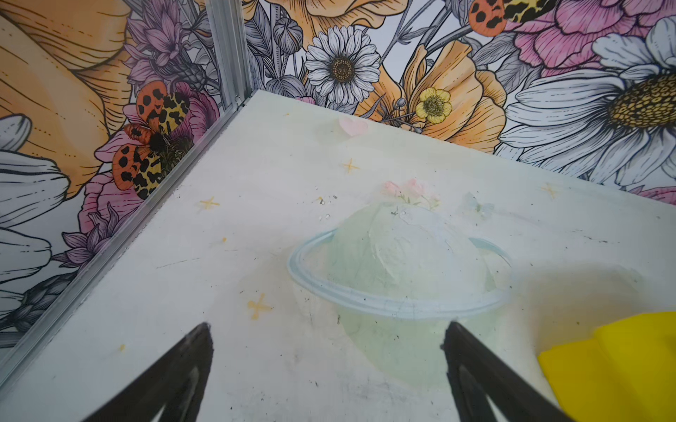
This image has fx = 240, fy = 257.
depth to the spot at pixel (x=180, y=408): 7.8 centimeters
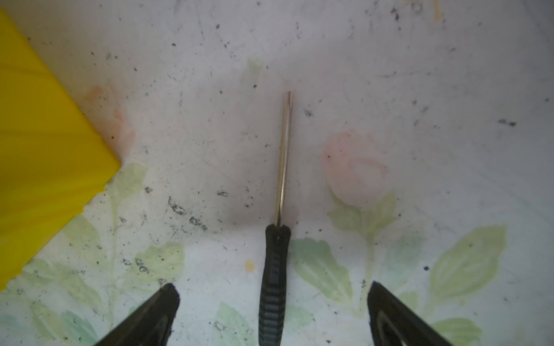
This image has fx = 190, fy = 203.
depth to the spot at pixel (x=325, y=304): 12.8 centimeters
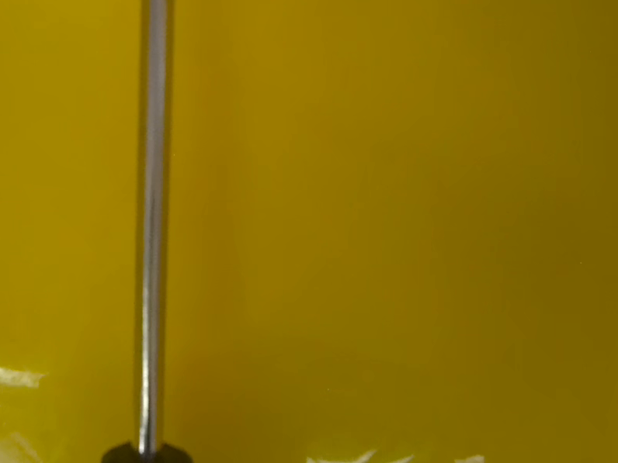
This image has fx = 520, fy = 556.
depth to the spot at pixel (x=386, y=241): 9.9 centimeters
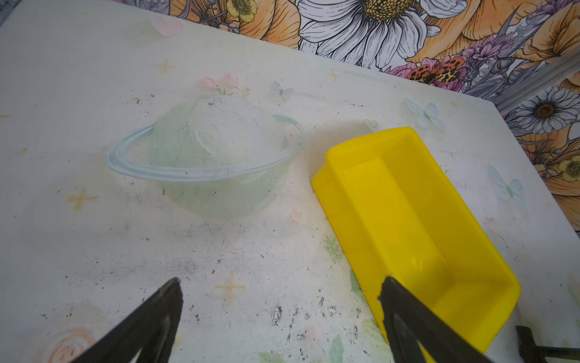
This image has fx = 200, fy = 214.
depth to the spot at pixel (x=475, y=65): 54.0 centimeters
